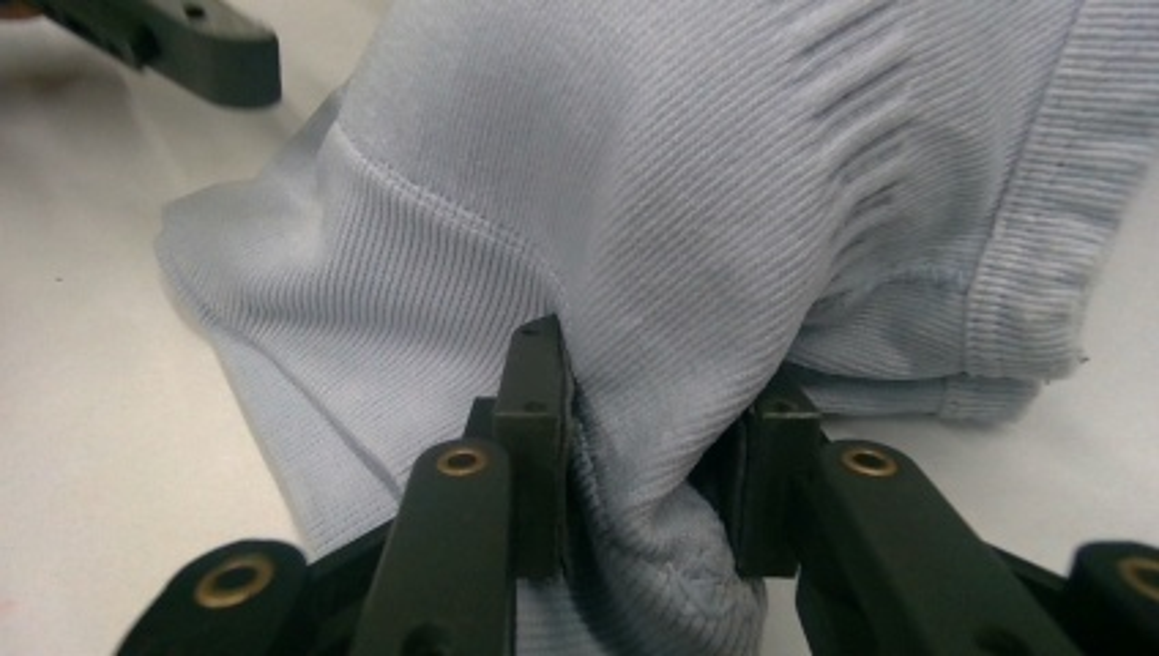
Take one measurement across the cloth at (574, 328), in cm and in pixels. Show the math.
True size: about 15.0 cm
Opposite edges: (206, 328), (1078, 328)
Size in pixels = 1078 - 206 = 872 px
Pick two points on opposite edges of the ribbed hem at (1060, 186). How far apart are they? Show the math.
True size: about 1.4 cm
Opposite edges: (1015, 170), (1118, 208)
Size in pixels = sqrt((1118 - 1015)^2 + (208 - 170)^2) = 110 px
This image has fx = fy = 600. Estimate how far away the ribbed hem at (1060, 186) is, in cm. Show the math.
Depth = focal length * true size / size in pixels = 600 * 1.4 / 110 = 7.6 cm
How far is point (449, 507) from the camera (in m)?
0.06
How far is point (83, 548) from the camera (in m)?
0.12
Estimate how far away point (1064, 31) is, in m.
0.08
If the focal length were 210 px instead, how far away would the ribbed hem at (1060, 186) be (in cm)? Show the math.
Depth = focal length * true size / size in pixels = 210 * 1.4 / 110 = 2.7 cm
